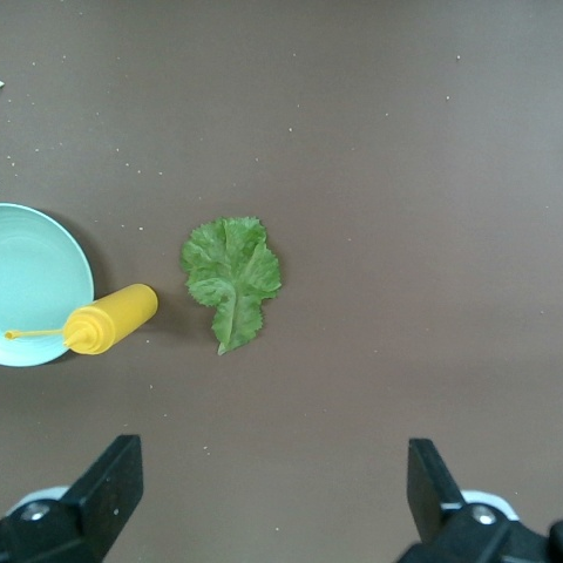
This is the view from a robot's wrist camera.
How far must the arm move sideways so the gripper is aligned with the green lettuce leaf?
Answer: It comes to 82 mm to the left.
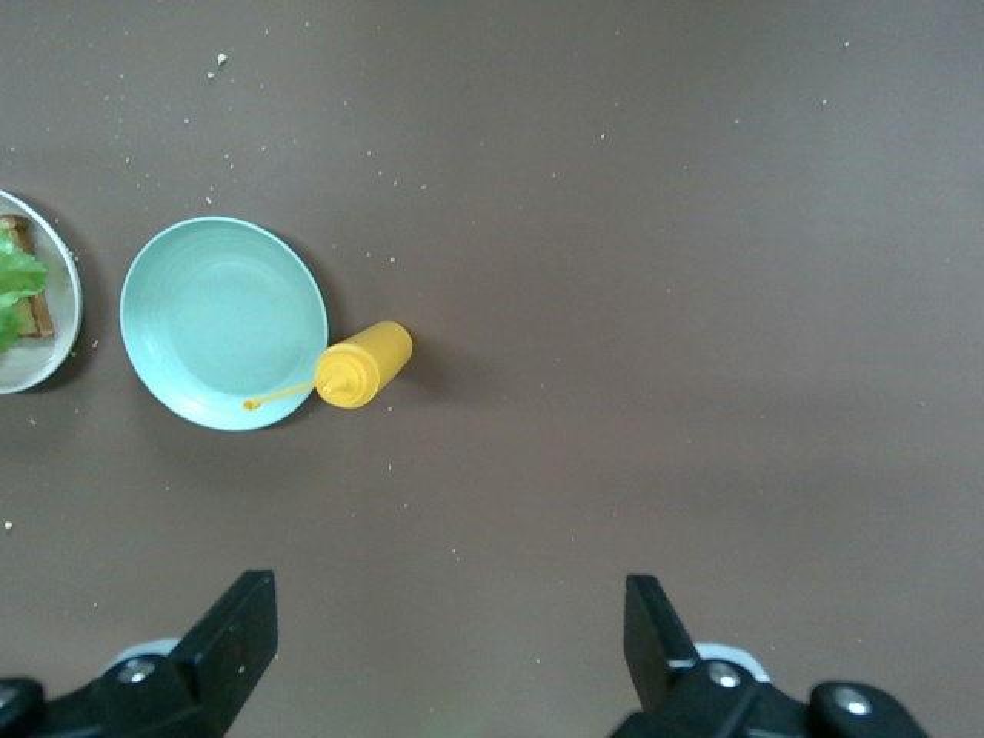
How far must the arm move sideways so the gripper is aligned with the yellow squeeze bottle?
Answer: It comes to 85 mm to the left.
